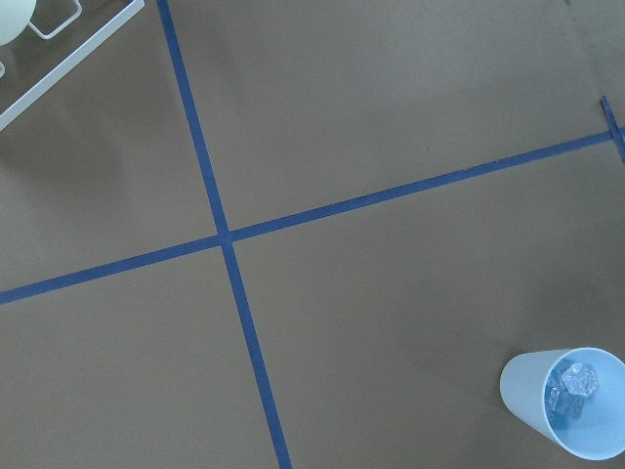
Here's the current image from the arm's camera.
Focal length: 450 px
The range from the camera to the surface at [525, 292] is 42 cm.
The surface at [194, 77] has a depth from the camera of 42 cm.
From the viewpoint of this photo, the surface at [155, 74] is 42 cm away.
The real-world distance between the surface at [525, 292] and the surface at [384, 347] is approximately 14 cm.
